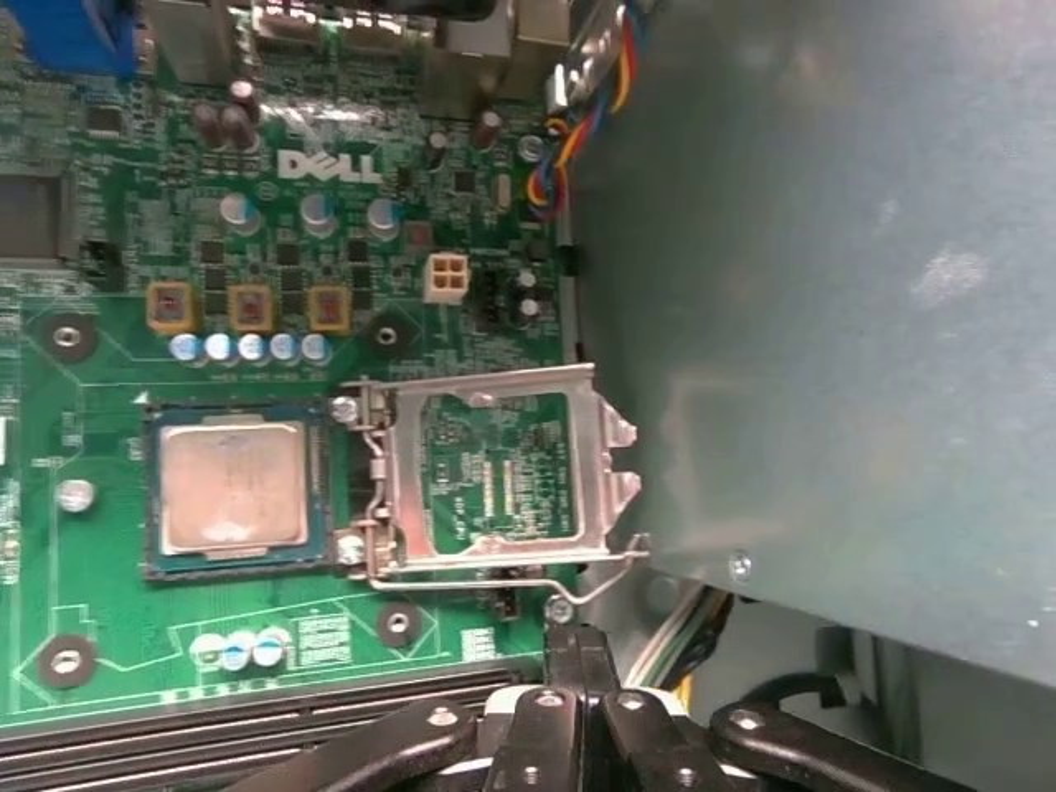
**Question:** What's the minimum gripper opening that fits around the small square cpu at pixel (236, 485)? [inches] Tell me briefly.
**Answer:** Around 1.6 in across.

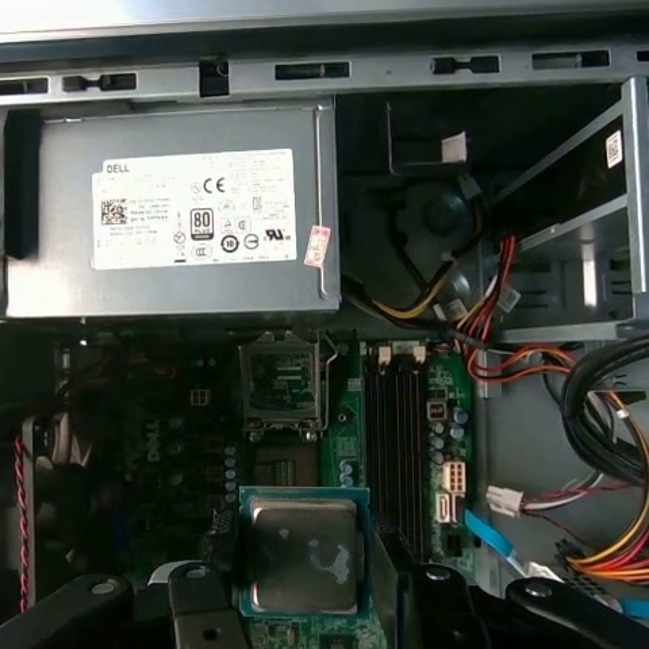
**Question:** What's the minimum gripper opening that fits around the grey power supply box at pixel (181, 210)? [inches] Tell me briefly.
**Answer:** Around 3.1 in across.

